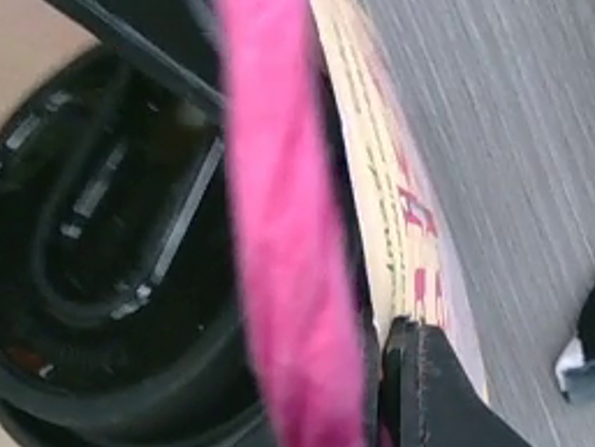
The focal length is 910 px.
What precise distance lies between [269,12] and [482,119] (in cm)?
42.2

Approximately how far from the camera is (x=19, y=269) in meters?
0.172

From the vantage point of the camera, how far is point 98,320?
0.159 meters

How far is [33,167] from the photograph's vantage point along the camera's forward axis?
7.00 inches

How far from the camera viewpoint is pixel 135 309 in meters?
0.158

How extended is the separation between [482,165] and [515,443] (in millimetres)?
379

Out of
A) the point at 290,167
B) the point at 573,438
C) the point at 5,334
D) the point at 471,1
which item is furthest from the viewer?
the point at 471,1

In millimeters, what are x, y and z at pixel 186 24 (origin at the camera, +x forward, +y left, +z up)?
(117, 14, 25)

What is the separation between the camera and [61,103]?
0.178 metres

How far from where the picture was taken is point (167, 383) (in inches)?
5.84

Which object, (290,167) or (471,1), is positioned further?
(471,1)

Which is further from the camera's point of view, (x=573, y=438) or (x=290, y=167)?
(x=573, y=438)

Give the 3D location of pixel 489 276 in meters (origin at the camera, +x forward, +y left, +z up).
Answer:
(0.445, -0.096, -0.027)

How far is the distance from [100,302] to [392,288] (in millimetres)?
54

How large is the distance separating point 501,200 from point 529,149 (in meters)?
0.032

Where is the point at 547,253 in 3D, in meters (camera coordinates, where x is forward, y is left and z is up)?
(0.450, -0.127, -0.015)

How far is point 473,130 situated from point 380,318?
0.347 m

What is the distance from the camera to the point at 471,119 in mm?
464

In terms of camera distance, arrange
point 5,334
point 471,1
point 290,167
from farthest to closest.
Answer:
point 471,1
point 5,334
point 290,167

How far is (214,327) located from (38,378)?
3.7cm

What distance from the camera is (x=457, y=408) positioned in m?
0.101

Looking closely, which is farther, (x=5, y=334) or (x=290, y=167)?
(x=5, y=334)

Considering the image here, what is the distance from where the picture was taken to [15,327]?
0.553 ft
